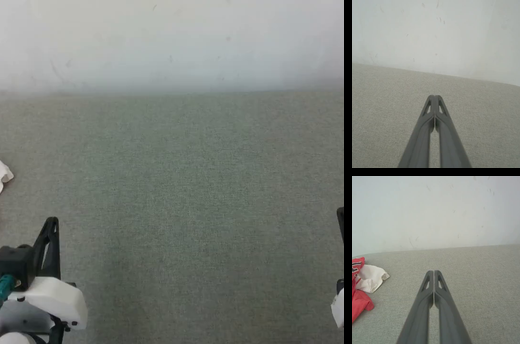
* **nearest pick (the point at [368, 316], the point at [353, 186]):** the point at [368, 316]
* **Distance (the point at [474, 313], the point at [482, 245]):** 0.517 m
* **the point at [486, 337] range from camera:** 0.194 m
